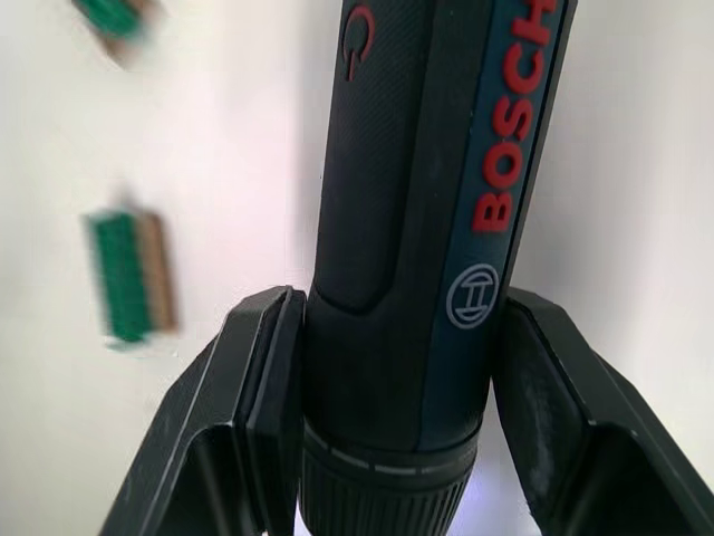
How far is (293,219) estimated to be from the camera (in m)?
0.12

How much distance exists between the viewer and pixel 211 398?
6.1 centimetres

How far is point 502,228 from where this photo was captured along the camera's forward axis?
6.9 cm

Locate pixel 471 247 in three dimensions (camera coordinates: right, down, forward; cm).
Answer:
(1.7, -0.3, 6.7)

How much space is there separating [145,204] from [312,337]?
0.302 feet

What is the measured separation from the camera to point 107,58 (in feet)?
0.45

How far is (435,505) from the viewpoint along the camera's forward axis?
0.268ft

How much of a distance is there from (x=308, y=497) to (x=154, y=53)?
0.13 meters

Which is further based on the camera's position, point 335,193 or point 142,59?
point 142,59

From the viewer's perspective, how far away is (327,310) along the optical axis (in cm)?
7.6

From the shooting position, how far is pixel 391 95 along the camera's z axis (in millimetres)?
64

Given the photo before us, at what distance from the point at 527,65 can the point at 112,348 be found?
0.502 ft

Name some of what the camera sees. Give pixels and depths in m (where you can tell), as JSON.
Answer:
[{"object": "pale bench", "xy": [224, 166]}, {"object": "black screwdriver", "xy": [435, 223], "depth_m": 0.065}]

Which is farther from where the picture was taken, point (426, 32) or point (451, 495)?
point (451, 495)

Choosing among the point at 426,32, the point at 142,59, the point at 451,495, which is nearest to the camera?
the point at 426,32

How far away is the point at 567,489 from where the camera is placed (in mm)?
62

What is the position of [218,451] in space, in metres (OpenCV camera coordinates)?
(-0.019, 0.025, 0.058)

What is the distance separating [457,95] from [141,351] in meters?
0.13
